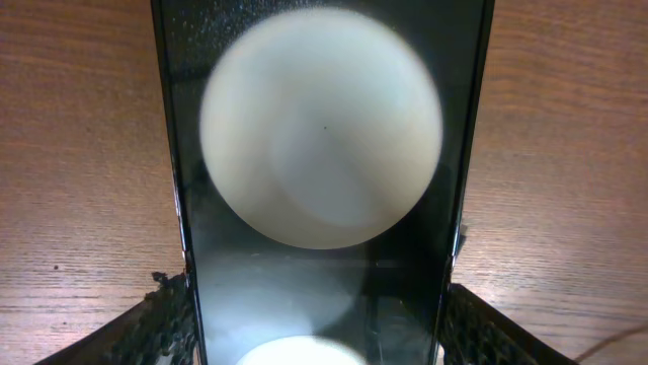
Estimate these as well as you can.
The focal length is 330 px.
**Question:** Give the horizontal offset in the image from the fingertips to the phone @ column 342, row 302.
**Answer:** right 0.6 cm

